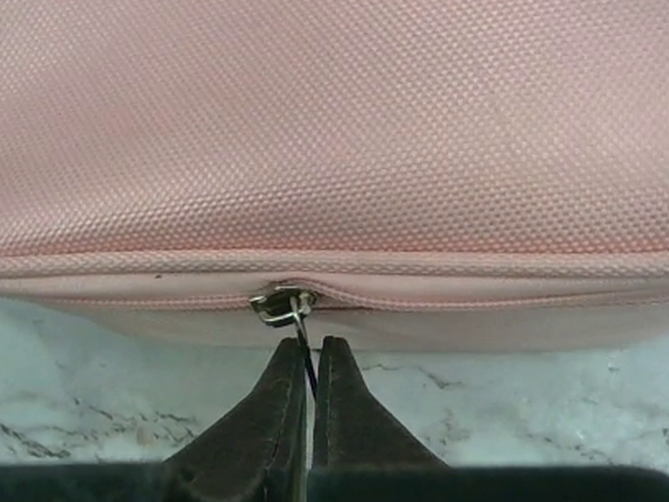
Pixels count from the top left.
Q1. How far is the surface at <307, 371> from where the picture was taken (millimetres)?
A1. 123

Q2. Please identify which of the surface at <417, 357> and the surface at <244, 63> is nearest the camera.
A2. surface at <244, 63>

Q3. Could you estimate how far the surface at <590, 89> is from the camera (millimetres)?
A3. 122

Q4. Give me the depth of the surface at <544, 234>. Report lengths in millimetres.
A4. 120

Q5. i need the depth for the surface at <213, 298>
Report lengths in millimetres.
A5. 139

